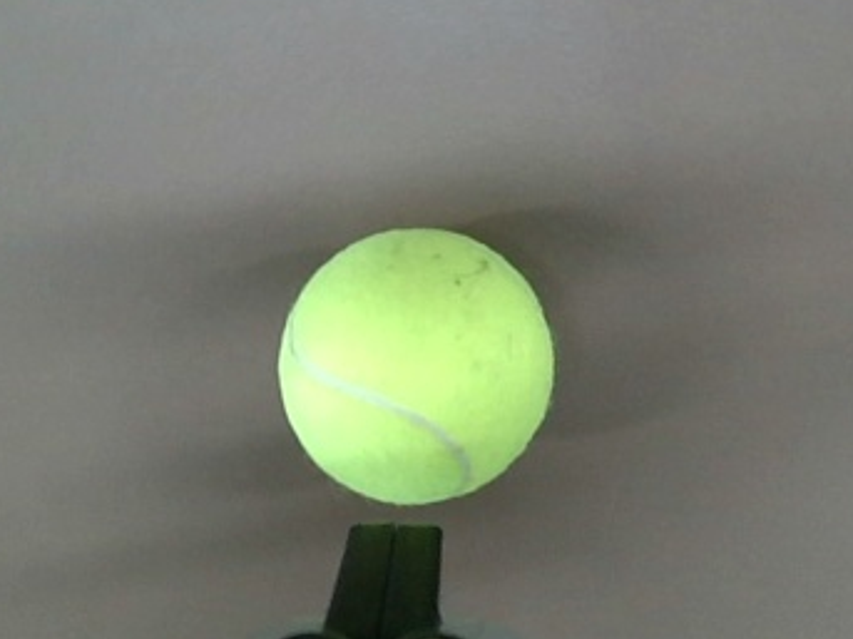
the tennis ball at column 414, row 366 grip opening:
5.5 cm.
